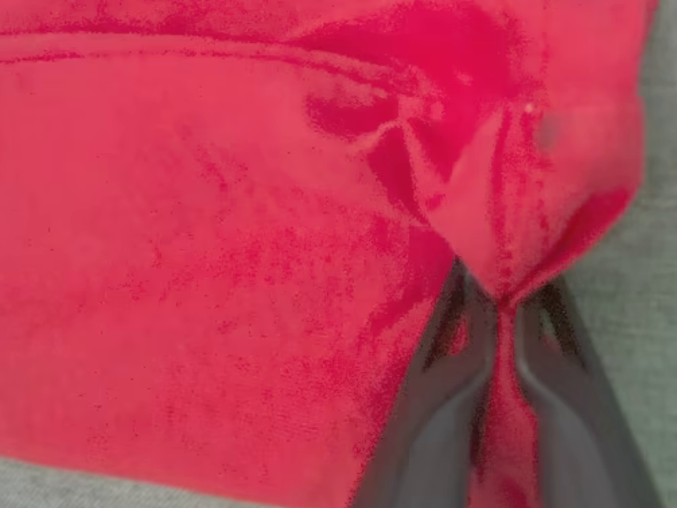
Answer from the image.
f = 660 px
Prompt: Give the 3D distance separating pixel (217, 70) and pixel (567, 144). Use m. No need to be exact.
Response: 0.06 m

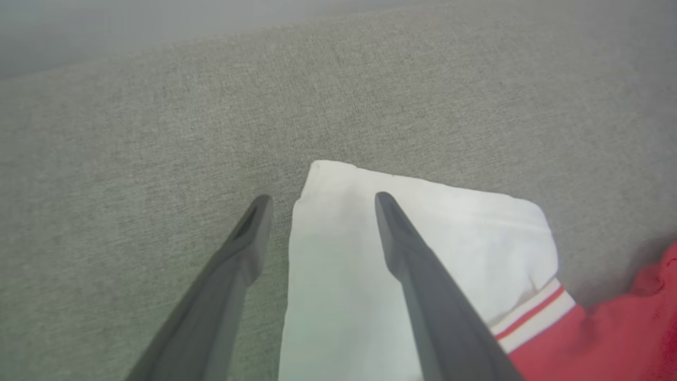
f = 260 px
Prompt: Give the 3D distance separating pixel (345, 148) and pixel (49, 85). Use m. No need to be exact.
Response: 0.19 m

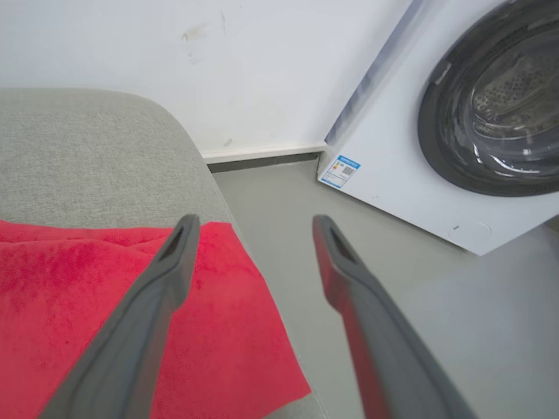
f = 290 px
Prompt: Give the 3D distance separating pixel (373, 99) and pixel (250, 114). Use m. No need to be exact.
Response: 0.33 m

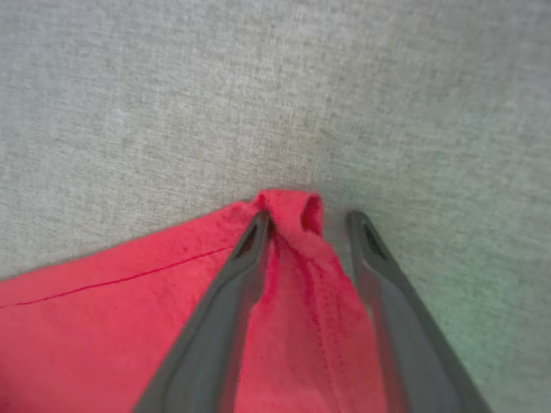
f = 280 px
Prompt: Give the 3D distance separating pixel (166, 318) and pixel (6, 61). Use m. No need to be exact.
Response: 0.12 m

